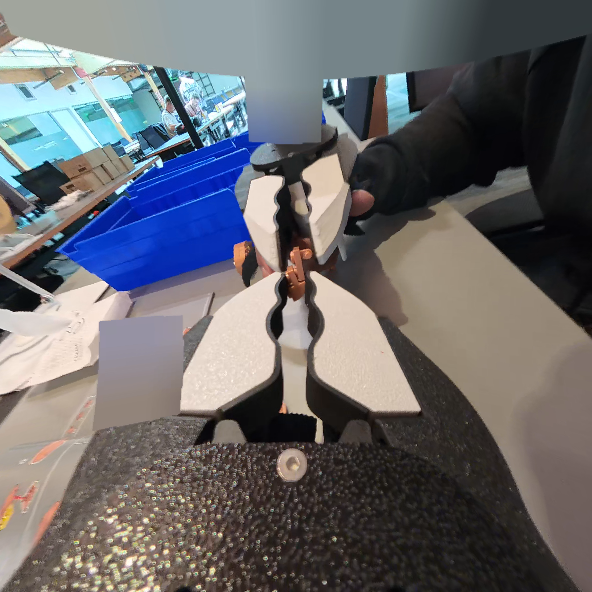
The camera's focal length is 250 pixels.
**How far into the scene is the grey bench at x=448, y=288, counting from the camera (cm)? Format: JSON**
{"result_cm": 22.7}

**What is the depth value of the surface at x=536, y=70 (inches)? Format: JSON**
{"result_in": 9.0}

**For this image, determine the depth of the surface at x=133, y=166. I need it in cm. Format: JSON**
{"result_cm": 276.3}

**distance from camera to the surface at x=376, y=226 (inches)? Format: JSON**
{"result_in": 13.1}

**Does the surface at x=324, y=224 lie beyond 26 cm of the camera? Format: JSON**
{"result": false}

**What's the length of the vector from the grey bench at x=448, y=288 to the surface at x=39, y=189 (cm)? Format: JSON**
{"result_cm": 333.2}

